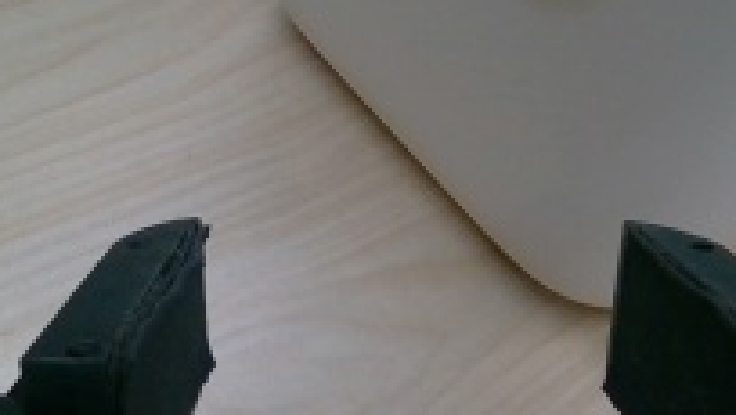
How distant is the spot at pixel column 553, row 84 from the spot at pixel column 441, row 48 (inches)? Format: JSON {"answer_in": 1.4}
Say how far the spot at pixel column 600, row 405 is from the spot at pixel column 358, row 70. I need it in inches. Format: JSON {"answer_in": 4.4}
depth check: the spot at pixel column 344, row 387 beyond the spot at pixel column 553, row 84? Format: JSON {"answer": true}
What's the depth to the spot at pixel column 600, row 405 (inches)? Format: JSON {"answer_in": 7.6}
Where along the depth axis is the spot at pixel column 99, row 243, counting from the camera (inches)? Format: JSON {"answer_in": 8.0}
How far away from the viewer does the spot at pixel column 402, row 366 sit (inches)? Format: JSON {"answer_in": 7.6}
Find the distance between the spot at pixel column 441, row 48 and the camera. I need it in inches. Format: JSON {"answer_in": 7.4}
i need the depth for the spot at pixel column 358, row 70
I need it in inches. Format: JSON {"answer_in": 8.9}
